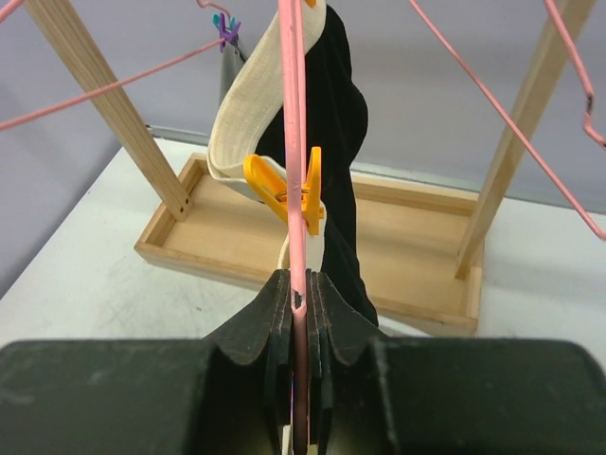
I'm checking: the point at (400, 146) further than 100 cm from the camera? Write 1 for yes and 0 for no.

0

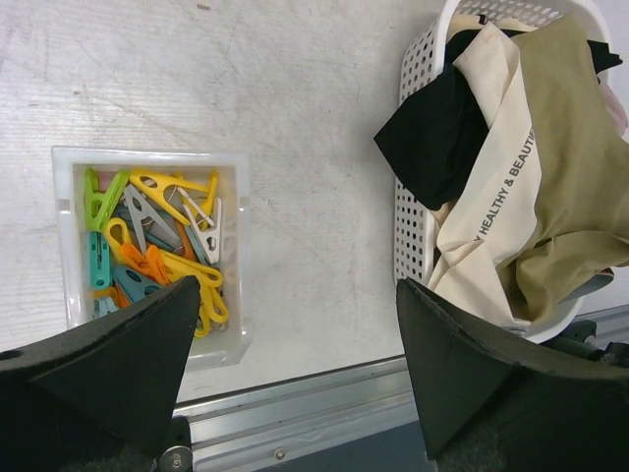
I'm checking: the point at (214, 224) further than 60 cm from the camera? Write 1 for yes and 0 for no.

0

